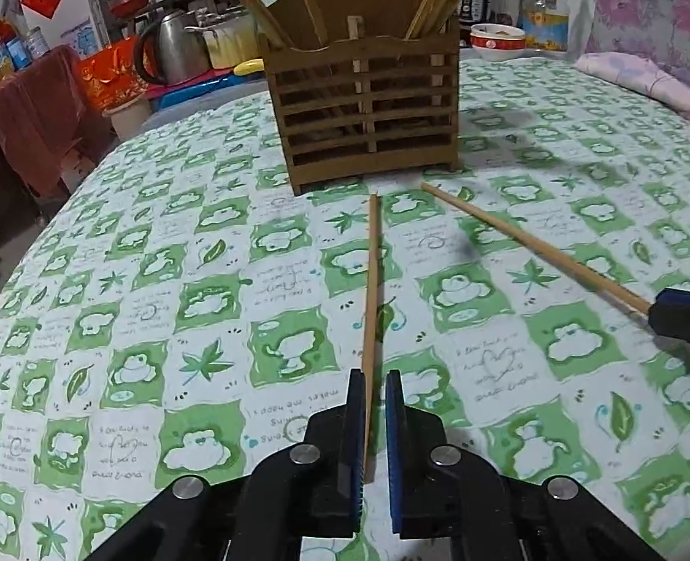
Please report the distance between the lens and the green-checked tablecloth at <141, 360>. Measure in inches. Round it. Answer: About 8 inches.
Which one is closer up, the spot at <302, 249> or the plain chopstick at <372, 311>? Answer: The plain chopstick at <372, 311>.
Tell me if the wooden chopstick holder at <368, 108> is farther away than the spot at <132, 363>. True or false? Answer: True.
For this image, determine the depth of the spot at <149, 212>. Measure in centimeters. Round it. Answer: About 32 centimeters.
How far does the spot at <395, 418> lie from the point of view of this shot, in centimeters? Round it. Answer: About 10 centimeters.
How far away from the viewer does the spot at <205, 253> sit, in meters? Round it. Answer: About 0.26 meters.
